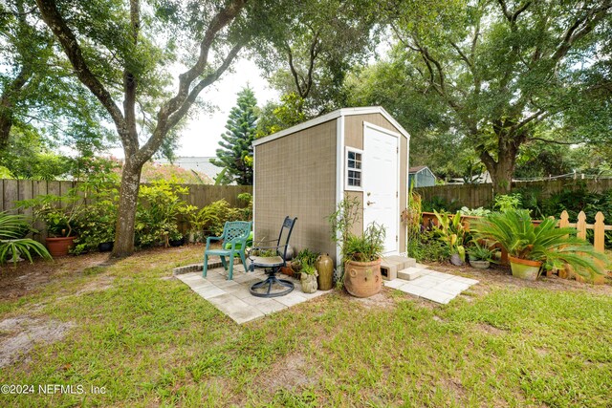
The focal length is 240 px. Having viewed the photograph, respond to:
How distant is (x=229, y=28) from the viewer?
5.59 metres

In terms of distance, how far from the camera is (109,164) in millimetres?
6105

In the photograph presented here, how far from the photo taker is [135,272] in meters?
4.31

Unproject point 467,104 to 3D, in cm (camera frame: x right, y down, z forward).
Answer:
(482, -297, 714)

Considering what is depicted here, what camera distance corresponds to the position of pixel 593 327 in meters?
2.39

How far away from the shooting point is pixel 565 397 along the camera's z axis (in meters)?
1.57

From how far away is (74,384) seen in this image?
1727 mm

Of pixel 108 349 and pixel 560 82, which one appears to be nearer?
pixel 108 349

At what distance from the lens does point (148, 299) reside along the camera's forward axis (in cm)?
314

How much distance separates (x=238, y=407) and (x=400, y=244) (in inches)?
165

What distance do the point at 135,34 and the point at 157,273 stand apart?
5041 mm

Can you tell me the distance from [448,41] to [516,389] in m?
9.40

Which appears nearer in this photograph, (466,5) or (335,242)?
(335,242)

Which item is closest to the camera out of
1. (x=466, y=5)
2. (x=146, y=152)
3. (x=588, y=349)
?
(x=588, y=349)

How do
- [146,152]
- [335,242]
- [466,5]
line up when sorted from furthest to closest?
[466,5]
[146,152]
[335,242]

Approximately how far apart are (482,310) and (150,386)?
11.0ft

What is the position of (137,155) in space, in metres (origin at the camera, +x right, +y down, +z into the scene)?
(-3.79, -1.09, 5.36)

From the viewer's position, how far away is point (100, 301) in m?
3.09

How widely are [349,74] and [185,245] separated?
922 centimetres

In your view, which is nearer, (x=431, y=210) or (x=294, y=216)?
(x=294, y=216)

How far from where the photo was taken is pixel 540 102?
5633 mm

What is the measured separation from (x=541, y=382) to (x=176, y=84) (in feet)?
31.4

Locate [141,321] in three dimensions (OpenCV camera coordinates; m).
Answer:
(-1.79, 1.27, 2.58)
